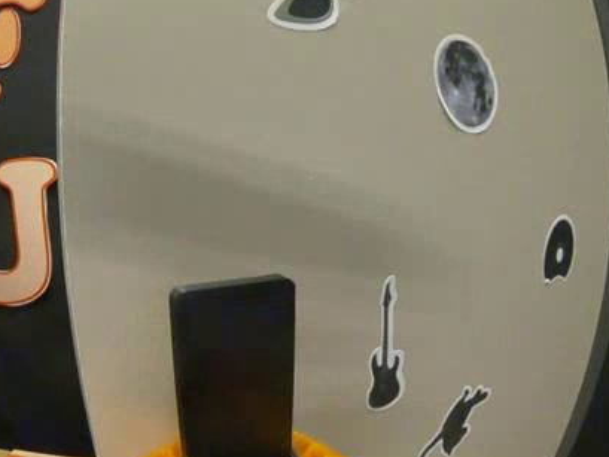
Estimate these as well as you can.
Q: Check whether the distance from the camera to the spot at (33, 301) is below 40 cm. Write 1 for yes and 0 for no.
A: 0
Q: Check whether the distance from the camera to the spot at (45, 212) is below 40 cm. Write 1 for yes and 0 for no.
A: 0
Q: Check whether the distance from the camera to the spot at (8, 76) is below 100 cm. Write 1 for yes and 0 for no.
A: 1
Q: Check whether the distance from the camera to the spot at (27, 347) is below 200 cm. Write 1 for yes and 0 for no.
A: 1
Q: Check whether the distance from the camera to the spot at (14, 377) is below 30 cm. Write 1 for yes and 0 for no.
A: 0
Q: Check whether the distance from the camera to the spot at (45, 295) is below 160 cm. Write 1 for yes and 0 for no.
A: 1
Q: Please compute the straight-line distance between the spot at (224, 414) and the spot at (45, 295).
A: 71.4 cm
